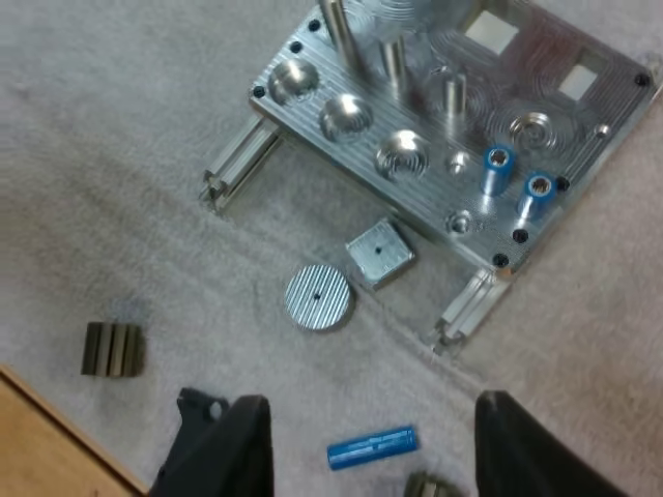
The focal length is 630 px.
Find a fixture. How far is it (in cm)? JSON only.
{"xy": [435, 145], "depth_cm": 45.6}
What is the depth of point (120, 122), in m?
0.567
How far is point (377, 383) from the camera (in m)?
0.480
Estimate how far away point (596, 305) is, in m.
0.468
